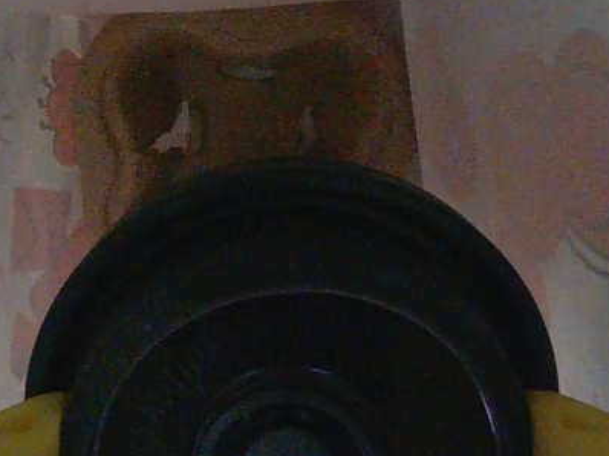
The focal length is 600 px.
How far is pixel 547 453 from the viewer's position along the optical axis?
0.266ft

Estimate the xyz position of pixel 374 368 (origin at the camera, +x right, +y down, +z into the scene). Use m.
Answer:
(0.009, 0.018, 0.080)

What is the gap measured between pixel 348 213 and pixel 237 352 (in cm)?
2.4

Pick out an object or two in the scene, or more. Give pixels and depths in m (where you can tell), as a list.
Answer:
- brown insert (244, 95)
- black-lidded cup (289, 294): 0.077 m

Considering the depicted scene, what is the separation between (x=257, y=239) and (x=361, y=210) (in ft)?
0.05

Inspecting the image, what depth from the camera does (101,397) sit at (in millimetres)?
77

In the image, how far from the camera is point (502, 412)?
0.08 metres

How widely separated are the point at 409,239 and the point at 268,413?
3.1cm

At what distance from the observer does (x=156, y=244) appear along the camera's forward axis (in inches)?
3.29

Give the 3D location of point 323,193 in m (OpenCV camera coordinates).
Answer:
(0.003, -0.005, 0.083)

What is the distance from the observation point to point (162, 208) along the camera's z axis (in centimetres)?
8.2

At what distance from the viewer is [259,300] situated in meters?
0.08

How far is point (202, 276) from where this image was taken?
0.07 meters

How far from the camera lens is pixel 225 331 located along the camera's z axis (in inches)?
3.08
